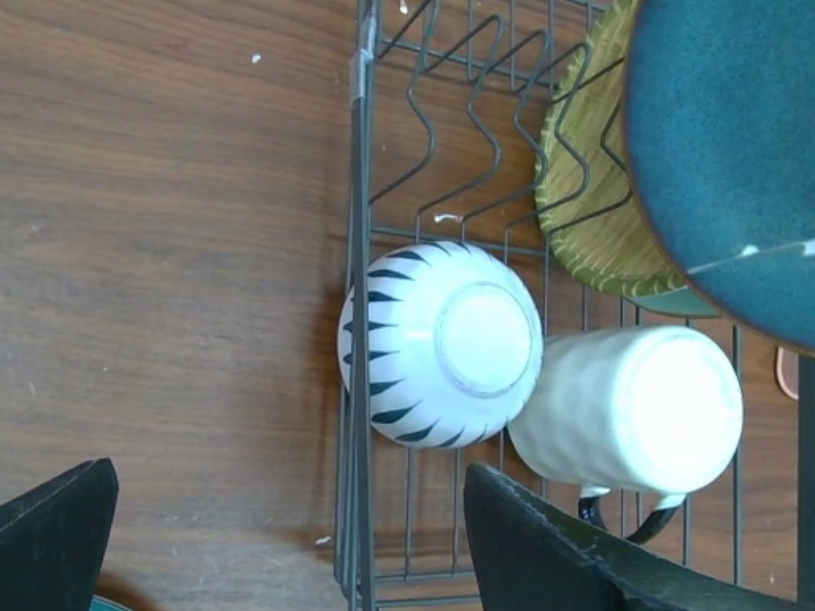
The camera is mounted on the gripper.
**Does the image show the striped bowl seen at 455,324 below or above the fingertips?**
The striped bowl seen at 455,324 appears above the fingertips in the image.

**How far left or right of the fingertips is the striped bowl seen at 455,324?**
It comes to 72 mm right.

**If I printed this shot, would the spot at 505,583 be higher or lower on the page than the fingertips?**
The spot at 505,583 is lower in the shot.

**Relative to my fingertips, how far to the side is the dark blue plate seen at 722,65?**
I'd say 171 mm right.

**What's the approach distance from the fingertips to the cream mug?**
Looks like 97 mm.

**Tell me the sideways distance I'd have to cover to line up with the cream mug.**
It comes to 155 mm right.

